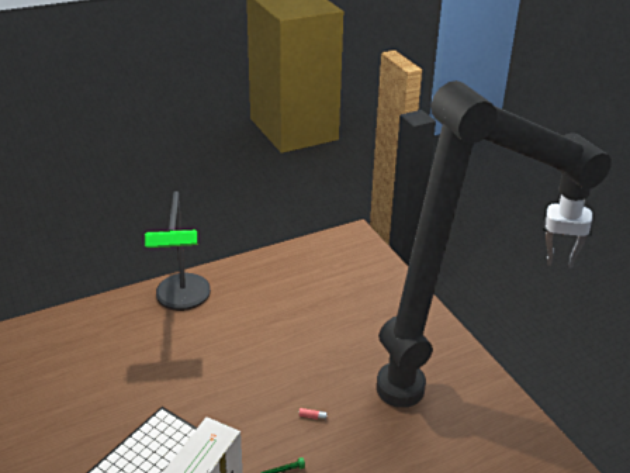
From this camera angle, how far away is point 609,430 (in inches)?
94.73

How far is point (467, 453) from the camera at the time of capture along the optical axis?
141.4 centimetres

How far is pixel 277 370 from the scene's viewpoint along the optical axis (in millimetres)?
1571

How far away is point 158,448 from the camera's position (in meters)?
1.403

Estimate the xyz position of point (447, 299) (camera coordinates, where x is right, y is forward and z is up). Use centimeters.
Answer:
(48.8, 288.4, -23.0)

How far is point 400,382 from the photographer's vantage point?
1.481 metres

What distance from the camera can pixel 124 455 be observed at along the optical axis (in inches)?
54.66

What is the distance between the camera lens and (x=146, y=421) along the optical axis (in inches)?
57.12

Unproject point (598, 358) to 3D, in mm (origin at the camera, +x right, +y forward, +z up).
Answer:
(958, 2650, -412)

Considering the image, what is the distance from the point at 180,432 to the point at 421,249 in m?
0.537

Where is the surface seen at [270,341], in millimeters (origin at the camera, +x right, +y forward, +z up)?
(-89, 1637, -214)

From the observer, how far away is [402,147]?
240.2 centimetres

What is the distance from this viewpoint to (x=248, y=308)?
1715mm
